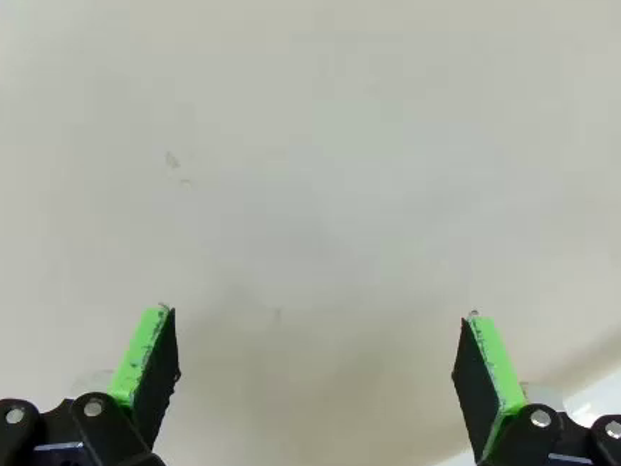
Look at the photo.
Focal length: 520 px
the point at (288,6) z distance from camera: 23.6 cm
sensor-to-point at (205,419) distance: 23.9 cm
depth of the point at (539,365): 22.4 cm
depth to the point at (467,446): 22.7 cm
